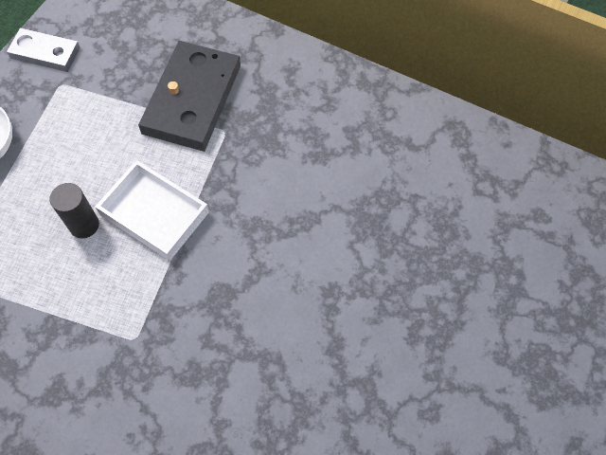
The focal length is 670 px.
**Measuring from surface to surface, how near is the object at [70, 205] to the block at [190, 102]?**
about 149 mm

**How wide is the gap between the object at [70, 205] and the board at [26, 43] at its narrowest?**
about 260 mm

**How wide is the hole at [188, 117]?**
about 25 mm

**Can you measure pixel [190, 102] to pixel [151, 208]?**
about 180 mm

